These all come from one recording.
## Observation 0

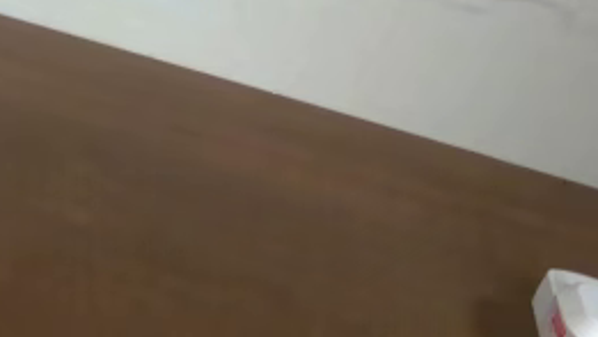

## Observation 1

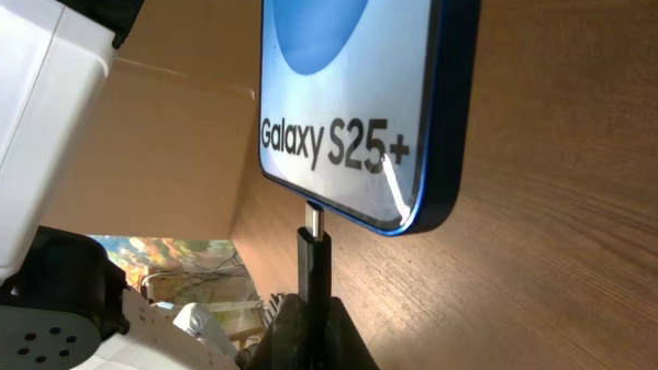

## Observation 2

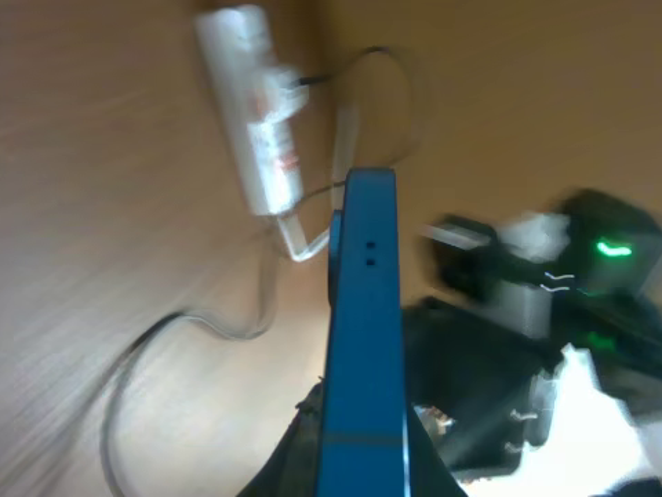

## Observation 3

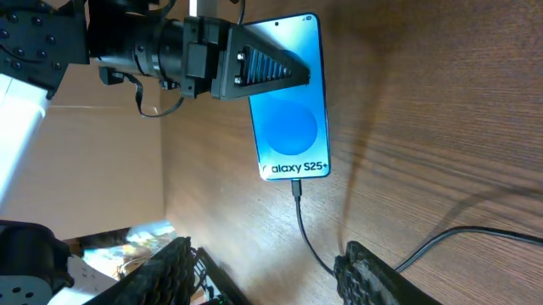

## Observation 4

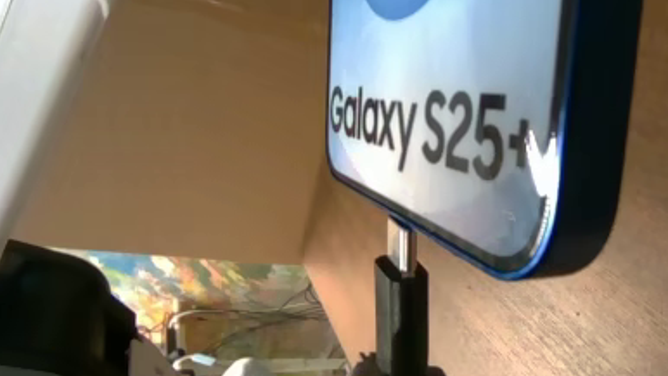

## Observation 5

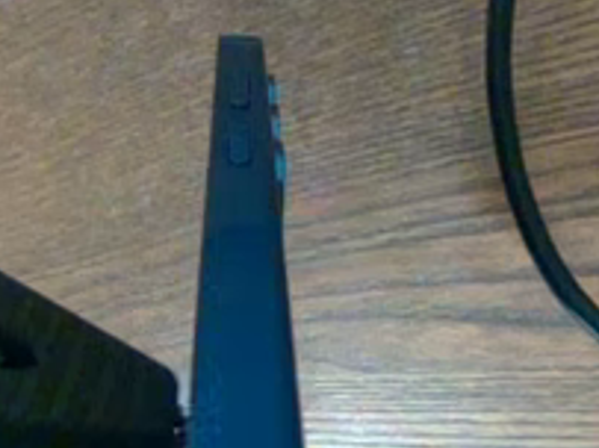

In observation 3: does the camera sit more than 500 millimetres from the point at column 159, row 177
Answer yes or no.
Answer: Yes
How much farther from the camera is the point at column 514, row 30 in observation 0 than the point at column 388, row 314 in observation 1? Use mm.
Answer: 171 millimetres
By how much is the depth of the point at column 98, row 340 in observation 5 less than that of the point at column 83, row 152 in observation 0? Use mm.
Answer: 370 millimetres
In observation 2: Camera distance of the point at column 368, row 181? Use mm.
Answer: 109 millimetres
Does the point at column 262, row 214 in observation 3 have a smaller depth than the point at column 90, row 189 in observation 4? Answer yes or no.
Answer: Yes
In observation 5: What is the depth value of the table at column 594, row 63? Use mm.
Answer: 182 millimetres
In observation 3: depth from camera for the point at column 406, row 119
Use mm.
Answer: 236 millimetres
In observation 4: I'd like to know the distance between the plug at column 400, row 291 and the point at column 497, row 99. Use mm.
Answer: 39 millimetres
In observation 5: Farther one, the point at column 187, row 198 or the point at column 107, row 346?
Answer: The point at column 187, row 198
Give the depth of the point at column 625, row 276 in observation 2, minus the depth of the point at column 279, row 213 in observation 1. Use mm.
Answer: -440 millimetres
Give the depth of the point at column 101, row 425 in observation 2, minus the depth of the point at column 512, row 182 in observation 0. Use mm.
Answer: -311 millimetres
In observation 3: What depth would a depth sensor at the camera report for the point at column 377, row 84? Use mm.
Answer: 256 millimetres
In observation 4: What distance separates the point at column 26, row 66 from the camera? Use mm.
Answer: 222 millimetres
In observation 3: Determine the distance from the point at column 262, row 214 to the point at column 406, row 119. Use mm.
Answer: 272 millimetres
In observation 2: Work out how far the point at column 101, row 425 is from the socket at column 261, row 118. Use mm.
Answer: 290 millimetres
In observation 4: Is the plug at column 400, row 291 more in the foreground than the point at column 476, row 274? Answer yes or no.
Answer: Yes
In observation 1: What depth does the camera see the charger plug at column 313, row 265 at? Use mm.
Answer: 90 millimetres
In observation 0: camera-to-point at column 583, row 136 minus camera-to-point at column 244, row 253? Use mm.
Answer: 194 millimetres
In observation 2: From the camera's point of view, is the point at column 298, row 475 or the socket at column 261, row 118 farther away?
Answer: The socket at column 261, row 118
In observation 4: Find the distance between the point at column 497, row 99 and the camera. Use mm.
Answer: 58 millimetres
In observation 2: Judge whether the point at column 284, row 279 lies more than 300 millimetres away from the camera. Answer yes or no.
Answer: Yes
